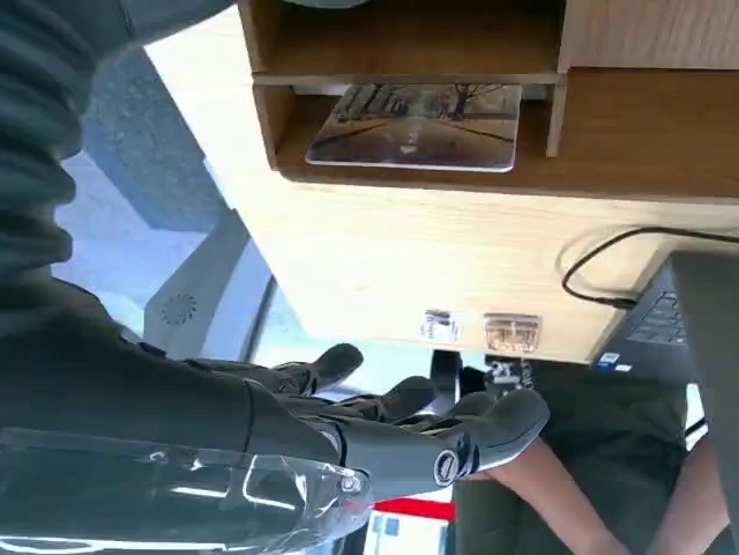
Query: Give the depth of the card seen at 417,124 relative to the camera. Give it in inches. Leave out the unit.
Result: 5.5
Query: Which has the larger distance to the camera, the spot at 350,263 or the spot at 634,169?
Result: spot at 350,263
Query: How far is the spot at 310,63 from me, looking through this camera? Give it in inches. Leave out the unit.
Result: 6.6
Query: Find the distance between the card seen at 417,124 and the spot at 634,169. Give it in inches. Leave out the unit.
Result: 2.9
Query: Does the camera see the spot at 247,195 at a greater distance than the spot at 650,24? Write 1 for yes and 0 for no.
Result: 1
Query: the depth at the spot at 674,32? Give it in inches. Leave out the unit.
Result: 6.6
